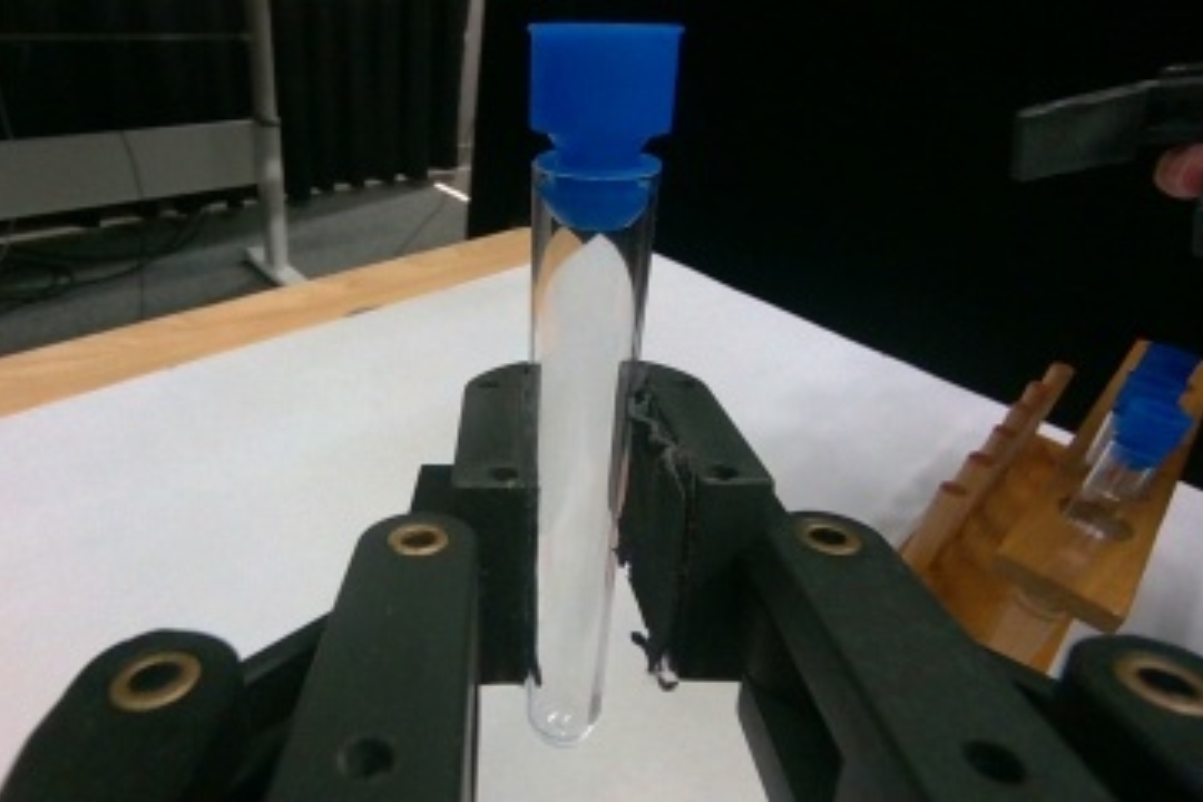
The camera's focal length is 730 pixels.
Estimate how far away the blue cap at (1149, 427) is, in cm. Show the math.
True size ≈ 1.9 cm
Opposite edges: (1128, 449), (1170, 406)
Size in the image = √((1170 − 1128)² + (449 − 406)²) = 60 px
Depth = focal length × true size ÷ size in the image = 730 × 1.9 ÷ 60 = 23.1 cm
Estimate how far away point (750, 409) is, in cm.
44.1
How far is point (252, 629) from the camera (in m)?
0.272
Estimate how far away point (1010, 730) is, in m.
0.049
